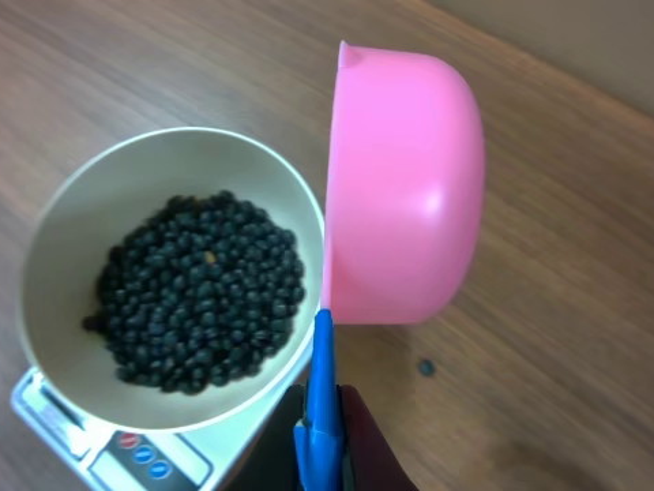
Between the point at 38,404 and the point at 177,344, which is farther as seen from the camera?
the point at 38,404

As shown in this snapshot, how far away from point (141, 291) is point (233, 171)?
9.4 cm

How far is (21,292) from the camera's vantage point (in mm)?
231

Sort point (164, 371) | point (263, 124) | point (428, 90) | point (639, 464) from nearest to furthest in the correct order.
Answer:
point (428, 90) < point (164, 371) < point (639, 464) < point (263, 124)

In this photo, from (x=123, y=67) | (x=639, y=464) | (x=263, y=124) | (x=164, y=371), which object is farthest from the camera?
(x=123, y=67)

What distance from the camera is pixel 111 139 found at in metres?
0.381

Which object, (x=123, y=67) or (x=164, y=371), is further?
(x=123, y=67)

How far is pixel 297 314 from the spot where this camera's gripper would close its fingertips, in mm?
183

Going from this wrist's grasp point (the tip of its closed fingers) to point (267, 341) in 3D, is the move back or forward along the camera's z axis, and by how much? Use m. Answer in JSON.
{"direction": "forward", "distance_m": 0.176}

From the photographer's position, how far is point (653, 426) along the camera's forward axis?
28.7 cm

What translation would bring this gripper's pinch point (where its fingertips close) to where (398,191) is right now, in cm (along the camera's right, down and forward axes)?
(1.8, -4.7, 0.9)

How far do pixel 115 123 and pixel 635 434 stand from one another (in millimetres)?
462

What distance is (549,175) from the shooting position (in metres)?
0.348

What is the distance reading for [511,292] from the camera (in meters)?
0.320

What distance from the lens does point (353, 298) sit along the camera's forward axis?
4.43 inches

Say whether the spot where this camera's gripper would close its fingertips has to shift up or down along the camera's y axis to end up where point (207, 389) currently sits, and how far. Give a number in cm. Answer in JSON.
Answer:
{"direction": "down", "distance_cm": 5.2}

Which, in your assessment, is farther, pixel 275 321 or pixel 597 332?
pixel 597 332

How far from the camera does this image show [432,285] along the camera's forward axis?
4.40 inches

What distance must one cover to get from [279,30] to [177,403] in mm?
333

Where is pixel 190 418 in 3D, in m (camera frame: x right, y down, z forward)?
(-0.070, 0.088, 0.224)

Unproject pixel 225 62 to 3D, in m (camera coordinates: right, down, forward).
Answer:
(-0.093, -0.168, 0.402)

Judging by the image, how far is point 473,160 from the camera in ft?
0.351

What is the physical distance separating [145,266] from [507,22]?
14.06 inches

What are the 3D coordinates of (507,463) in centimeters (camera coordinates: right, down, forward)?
(11.7, 14.1, 28.5)

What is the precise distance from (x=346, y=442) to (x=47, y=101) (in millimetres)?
448

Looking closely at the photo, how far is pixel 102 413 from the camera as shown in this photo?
0.705 feet

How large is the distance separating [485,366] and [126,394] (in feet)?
0.754
